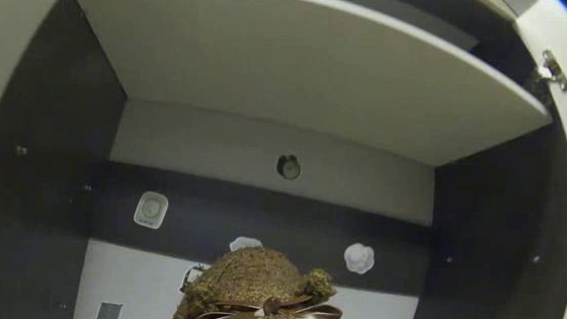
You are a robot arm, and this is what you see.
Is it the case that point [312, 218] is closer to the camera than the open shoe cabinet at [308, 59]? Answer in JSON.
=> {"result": false}
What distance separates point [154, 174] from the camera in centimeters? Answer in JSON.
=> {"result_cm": 35.9}
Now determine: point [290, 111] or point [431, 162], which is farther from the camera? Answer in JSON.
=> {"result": "point [431, 162]"}
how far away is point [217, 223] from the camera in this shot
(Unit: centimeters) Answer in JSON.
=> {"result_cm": 36.2}
